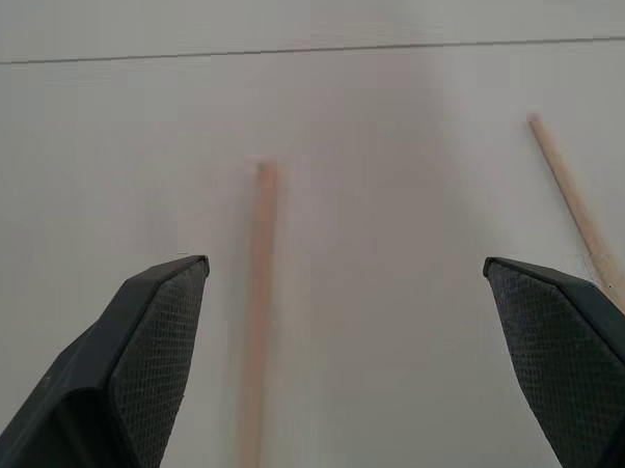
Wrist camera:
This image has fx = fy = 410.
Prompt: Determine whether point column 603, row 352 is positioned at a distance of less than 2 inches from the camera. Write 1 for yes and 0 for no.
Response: 0

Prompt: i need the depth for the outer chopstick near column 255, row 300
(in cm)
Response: 15.1 centimetres

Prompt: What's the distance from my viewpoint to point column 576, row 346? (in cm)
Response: 6.8 centimetres

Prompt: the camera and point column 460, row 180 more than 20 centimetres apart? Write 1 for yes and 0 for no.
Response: 0

